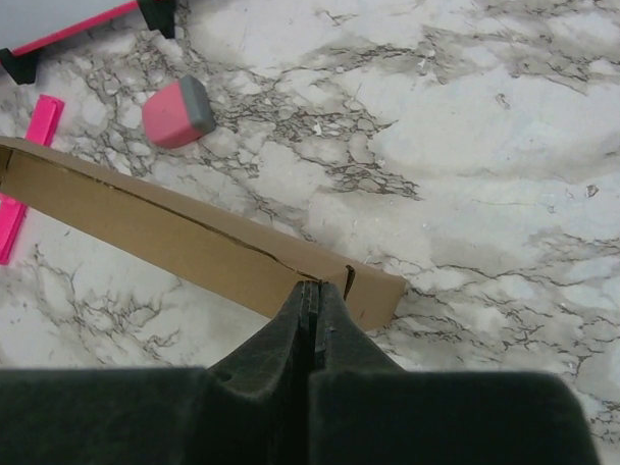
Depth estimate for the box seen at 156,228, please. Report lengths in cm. 19 cm
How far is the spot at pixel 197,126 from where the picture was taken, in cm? 34 cm
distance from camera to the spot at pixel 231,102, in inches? 14 in
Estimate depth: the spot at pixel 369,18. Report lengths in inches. 13 in
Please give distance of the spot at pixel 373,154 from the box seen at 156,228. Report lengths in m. 0.17 m
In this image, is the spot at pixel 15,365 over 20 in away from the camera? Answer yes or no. No
